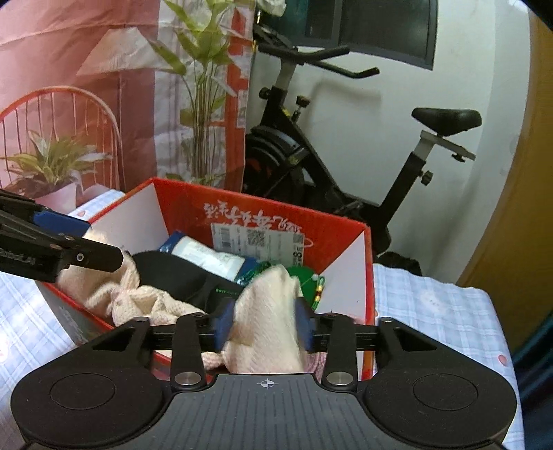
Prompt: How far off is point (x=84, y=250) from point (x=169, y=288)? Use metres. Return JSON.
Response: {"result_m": 0.142}

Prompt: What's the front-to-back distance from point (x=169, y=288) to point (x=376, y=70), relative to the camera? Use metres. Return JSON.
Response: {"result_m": 0.533}

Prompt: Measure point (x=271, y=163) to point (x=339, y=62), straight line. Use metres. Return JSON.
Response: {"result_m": 0.594}

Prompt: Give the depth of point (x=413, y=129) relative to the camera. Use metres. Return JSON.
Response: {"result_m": 0.889}

